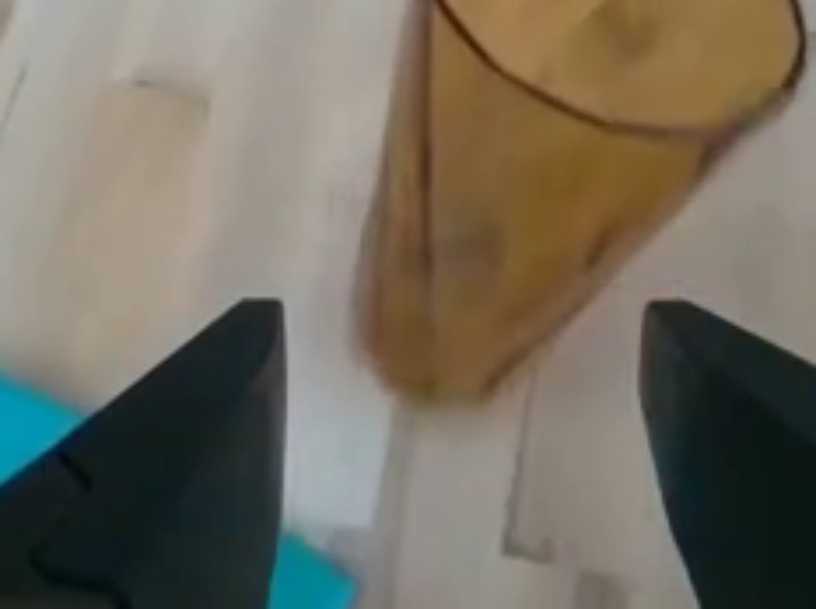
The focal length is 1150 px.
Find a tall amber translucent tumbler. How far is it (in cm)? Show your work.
Position in the image: (604, 29)
Edge pixels: (415, 8), (646, 232)
Size in the image = √((646 − 415)² + (232 − 8)²) = 322 px
Actual size ≈ 7.6 cm
Depth = focal length × actual size / size in the image = 1150 × 7.6 / 322 = 27.1 cm
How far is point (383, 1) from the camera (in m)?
0.446
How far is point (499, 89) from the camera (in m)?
0.243
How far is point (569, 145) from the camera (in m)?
0.245
